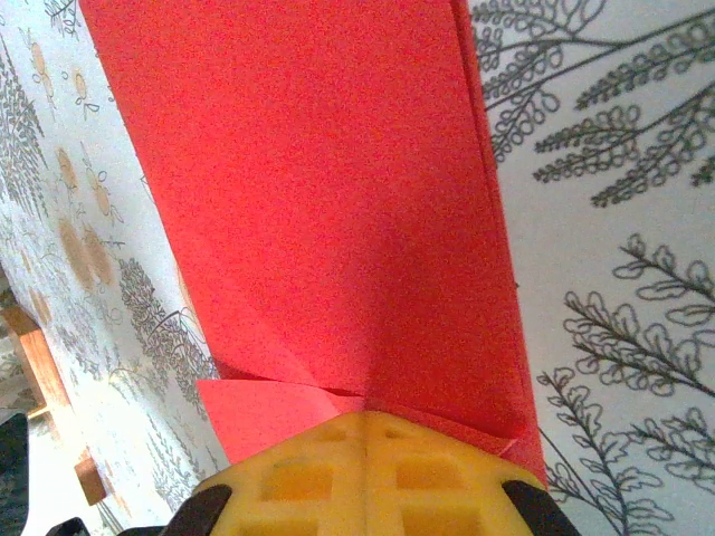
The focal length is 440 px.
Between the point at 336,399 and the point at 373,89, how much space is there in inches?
2.61

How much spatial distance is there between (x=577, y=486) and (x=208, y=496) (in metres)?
0.053

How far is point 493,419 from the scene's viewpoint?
0.070 meters

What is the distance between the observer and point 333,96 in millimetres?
71

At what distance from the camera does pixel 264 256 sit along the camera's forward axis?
101 millimetres

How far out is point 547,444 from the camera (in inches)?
2.54

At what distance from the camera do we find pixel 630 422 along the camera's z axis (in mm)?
55

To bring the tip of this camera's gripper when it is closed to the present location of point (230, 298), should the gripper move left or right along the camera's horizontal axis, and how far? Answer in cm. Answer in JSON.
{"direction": "left", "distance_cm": 3.7}

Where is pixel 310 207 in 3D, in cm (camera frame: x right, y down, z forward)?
(-1.0, -1.2, 8.4)

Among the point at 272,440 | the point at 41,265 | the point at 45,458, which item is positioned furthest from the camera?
the point at 45,458

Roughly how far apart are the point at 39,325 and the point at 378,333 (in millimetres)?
466

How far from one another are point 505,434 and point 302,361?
0.051 metres

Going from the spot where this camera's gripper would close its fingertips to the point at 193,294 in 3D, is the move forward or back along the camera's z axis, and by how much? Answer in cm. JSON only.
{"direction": "forward", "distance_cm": 4.2}

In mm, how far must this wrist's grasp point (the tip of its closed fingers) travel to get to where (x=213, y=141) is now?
73

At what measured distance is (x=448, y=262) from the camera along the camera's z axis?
0.217 feet

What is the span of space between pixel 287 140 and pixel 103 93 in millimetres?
92

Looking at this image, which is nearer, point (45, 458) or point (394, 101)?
point (394, 101)

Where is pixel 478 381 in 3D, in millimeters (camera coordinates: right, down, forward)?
(19, 18, 69)

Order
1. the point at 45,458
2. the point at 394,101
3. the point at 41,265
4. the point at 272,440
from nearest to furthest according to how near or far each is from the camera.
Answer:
1. the point at 394,101
2. the point at 272,440
3. the point at 41,265
4. the point at 45,458

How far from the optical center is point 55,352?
407 millimetres

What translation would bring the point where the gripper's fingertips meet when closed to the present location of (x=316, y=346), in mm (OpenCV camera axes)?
(-11, -18, 5)

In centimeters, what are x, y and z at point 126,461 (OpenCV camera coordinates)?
(-17.6, 14.6, 32.5)

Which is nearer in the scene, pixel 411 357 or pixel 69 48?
pixel 411 357

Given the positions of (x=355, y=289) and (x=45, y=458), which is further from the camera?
(x=45, y=458)

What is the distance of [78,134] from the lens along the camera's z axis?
0.165m

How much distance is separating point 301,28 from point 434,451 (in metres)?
0.073

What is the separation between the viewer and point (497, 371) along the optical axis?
66 mm
